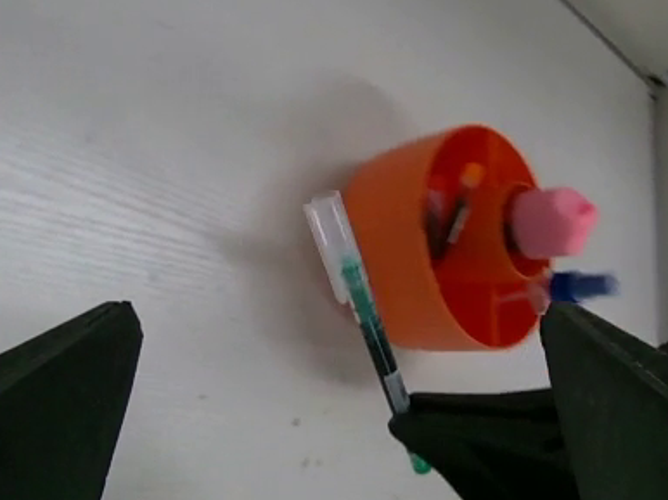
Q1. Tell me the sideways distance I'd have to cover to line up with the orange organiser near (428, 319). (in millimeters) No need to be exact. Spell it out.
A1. forty-four millimetres to the right

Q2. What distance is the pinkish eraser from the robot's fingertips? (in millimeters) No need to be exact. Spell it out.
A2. two hundred seventy millimetres

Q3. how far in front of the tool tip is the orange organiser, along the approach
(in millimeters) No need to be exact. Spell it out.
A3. one hundred forty millimetres

